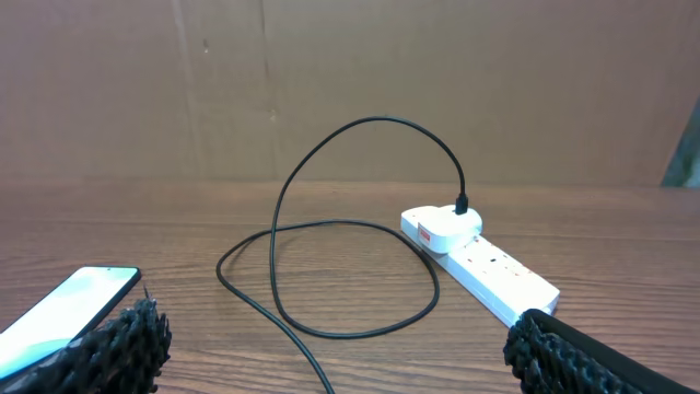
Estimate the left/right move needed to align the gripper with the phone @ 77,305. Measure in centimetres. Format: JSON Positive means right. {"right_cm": -27}
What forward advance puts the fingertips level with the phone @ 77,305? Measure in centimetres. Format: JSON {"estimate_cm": 20}
